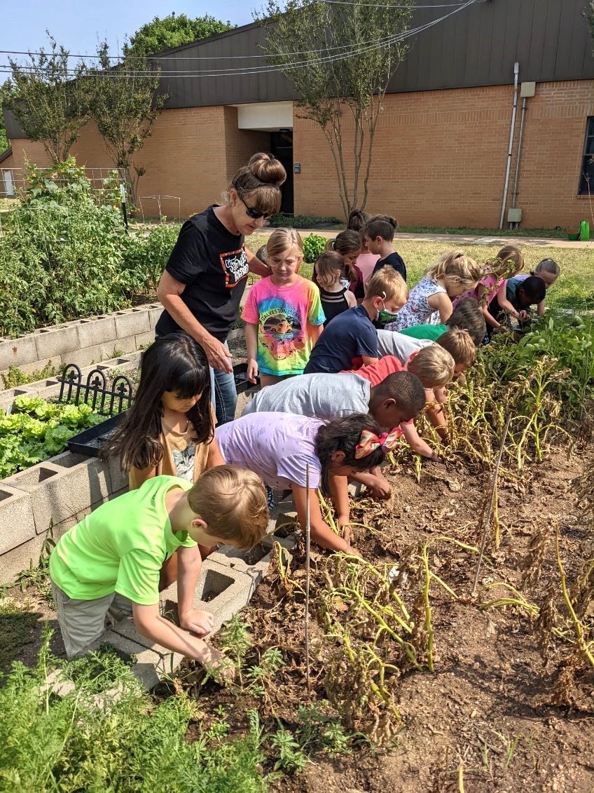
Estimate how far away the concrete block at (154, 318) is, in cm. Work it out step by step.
Edge pixels: (156, 304), (154, 337)
Real size ≈ 34.1 cm
Size in pixels = sqrt((156 - 154)^2 + (337 - 304)^2) = 33 px
Focal length ≈ 600 px
Distance = focal length * real size / size in pixels = 600 * 34.1 / 33 = 620.0 cm
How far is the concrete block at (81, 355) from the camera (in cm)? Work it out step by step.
Edge pixels: (63, 363), (102, 351)
Real size ≈ 37.5 cm
Size in pixels = sqrt((102 - 63)^2 + (363 - 351)^2) = 41 px
Distance = focal length * real size / size in pixels = 600 * 37.5 / 41 = 548.8 cm
